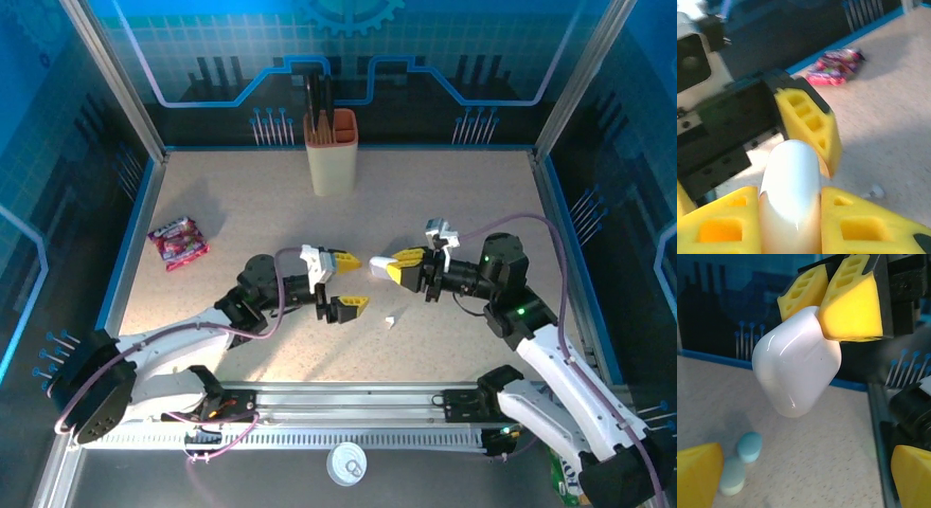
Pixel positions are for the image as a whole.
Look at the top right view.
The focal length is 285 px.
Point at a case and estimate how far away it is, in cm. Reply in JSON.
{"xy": [793, 168], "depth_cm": 9.6}
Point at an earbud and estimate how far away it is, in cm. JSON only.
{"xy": [873, 193], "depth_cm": 39.7}
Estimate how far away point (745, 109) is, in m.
0.211
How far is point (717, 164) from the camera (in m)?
0.215
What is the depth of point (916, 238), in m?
0.060
